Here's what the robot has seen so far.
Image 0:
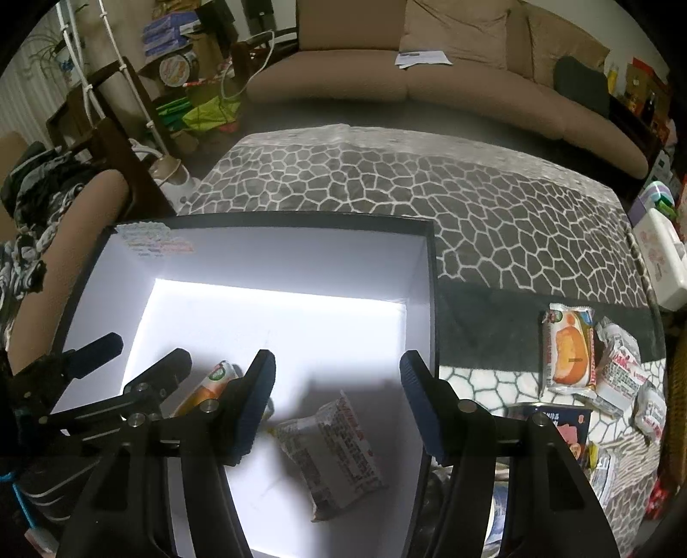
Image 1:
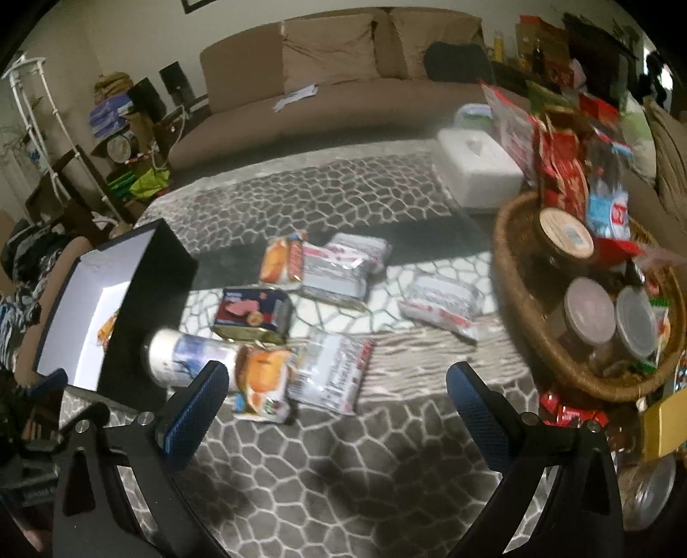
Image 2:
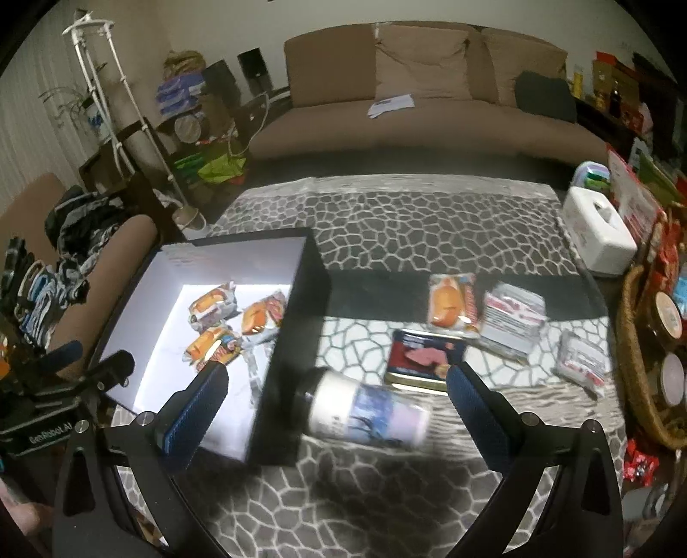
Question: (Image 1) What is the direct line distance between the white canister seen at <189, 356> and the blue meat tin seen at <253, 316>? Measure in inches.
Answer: 4 inches

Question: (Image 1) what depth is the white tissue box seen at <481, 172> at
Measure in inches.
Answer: 13 inches

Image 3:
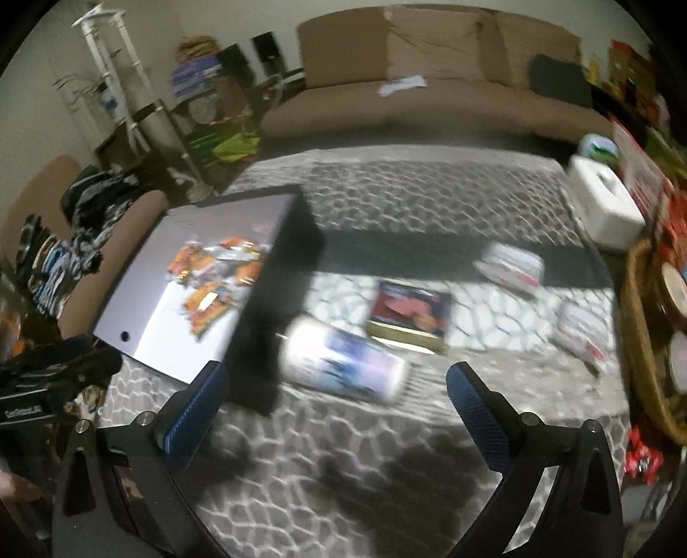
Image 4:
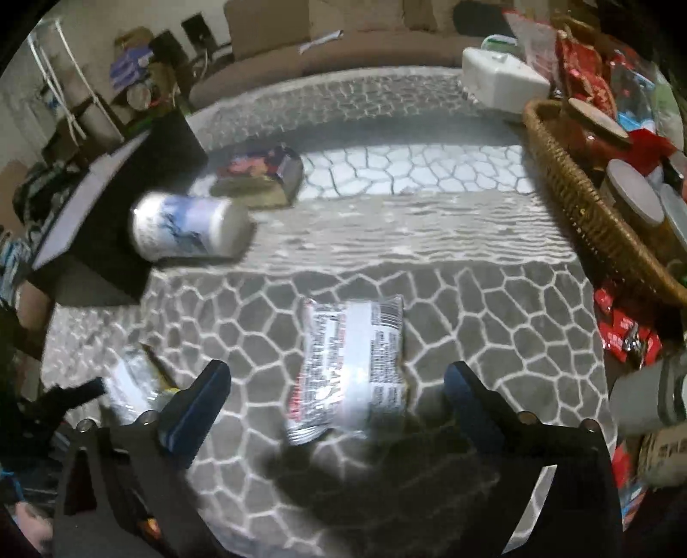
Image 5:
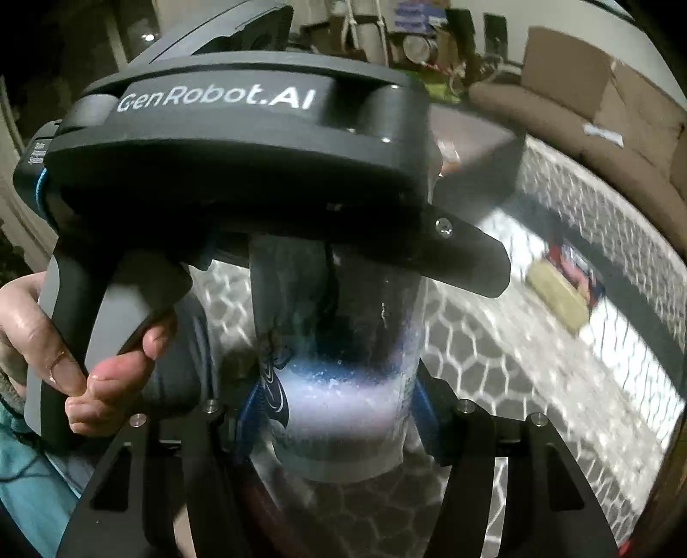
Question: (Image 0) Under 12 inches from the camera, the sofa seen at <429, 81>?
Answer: no

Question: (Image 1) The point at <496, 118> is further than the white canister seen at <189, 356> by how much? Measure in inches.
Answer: 4 inches

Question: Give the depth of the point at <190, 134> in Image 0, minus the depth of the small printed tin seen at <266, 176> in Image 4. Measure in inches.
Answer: 37 inches

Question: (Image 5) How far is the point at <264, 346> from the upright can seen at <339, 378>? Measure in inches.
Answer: 1 inch

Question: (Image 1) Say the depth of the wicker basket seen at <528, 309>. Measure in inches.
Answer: 8 inches

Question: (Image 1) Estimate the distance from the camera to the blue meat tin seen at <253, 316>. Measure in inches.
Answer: 12 inches

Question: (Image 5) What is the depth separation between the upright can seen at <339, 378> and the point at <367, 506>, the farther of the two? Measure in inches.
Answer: 3 inches

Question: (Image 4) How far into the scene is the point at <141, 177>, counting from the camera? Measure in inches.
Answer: 9 inches

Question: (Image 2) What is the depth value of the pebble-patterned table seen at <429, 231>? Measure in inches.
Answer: 18 inches

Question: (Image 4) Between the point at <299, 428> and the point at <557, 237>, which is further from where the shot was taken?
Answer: the point at <557, 237>

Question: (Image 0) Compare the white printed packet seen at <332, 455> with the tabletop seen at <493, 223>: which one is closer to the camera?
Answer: the white printed packet

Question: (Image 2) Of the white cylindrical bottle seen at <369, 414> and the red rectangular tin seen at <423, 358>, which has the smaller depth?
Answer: the white cylindrical bottle

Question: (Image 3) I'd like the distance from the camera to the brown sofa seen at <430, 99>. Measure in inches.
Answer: 32 inches

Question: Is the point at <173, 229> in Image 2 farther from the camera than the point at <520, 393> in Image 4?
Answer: yes

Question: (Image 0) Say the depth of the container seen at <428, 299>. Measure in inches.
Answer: 5 inches

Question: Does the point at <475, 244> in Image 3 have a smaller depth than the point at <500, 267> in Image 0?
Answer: no

